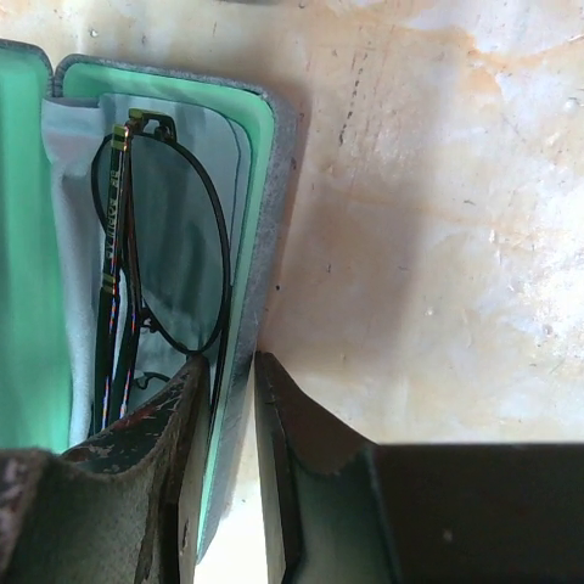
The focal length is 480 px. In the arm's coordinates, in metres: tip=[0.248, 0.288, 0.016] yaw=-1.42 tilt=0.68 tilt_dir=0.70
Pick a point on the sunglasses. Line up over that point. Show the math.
Sunglasses: pixel (167, 250)
Going straight down, the gripper lands at: (233, 360)
Gap right in the image: about -0.020 m
Gap up in the image: about 0.034 m
Image right, in the arm's axes = (cos(yaw), sin(yaw)) = (cos(-1.42), sin(-1.42)) = (0.150, -0.989)
Image up, in the arm's axes = (-sin(yaw), cos(yaw)) = (0.989, 0.150)
Move = gap right * image right + gap up * image up = -0.020 * (0.150, -0.989) + 0.034 * (0.989, 0.150) = (0.031, 0.025) m
New position = tip + move = (0.248, 0.288) + (0.031, 0.025) = (0.279, 0.313) m
Length of the move = sqrt(0.031^2 + 0.025^2) = 0.040 m
Already lined up (within 0.02 m)? 0.040 >= 0.02, so no
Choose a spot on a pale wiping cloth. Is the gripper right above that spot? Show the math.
Pale wiping cloth: pixel (69, 268)
Going straight down, the gripper lands at: (233, 360)
Gap right in the image: about -0.048 m
Gap up in the image: about 0.028 m
Image right, in the arm's axes = (cos(yaw), sin(yaw)) = (cos(-1.42), sin(-1.42)) = (0.150, -0.989)
Image up, in the arm's axes = (-sin(yaw), cos(yaw)) = (0.989, 0.150)
Move = gap right * image right + gap up * image up = -0.048 * (0.150, -0.989) + 0.028 * (0.989, 0.150) = (0.020, 0.052) m
New position = tip + move = (0.248, 0.288) + (0.020, 0.052) = (0.268, 0.340) m
Length of the move = sqrt(0.020^2 + 0.052^2) = 0.056 m
Lined up (within 0.02 m)? 0.056 >= 0.02, so no
